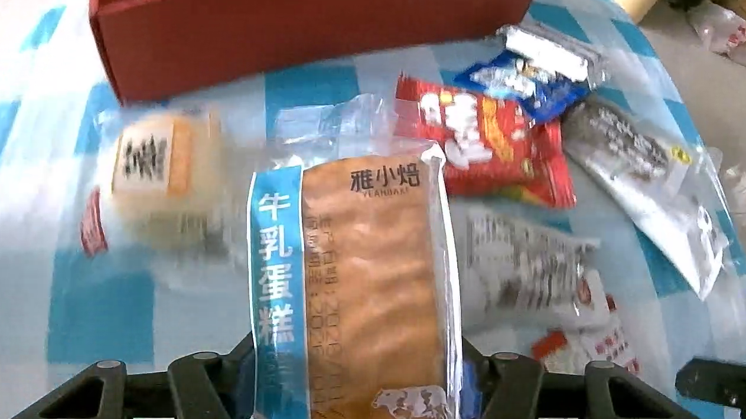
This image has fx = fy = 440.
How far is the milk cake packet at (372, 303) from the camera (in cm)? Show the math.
Physical size: about 6.1 cm
Endpoints: (251, 307), (458, 301)
Size in pixels = sqrt((458 - 251)^2 + (307 - 301)^2) = 207 px
Depth = focal length * physical size / size in pixels = 440 * 6.1 / 207 = 13.0 cm
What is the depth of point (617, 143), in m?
0.237
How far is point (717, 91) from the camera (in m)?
0.877
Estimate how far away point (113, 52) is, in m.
0.193
